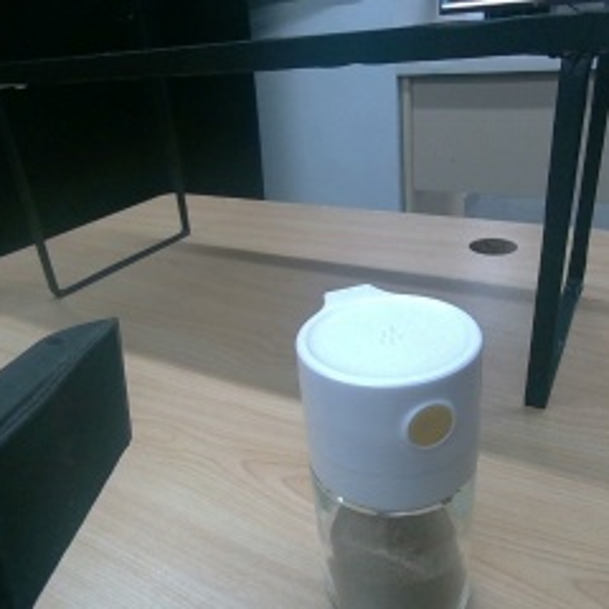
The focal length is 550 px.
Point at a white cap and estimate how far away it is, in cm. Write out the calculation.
Position in the image: (386, 346)
Endpoints: (389, 293), (389, 511)
Size in pixels = 511 − 293 = 218 px
Actual size ≈ 8.6 cm
Distance = focal length × actual size / size in pixels = 550 × 8.6 / 218 = 21.7 cm
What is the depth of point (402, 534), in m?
0.217
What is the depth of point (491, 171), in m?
1.907
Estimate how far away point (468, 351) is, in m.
0.199
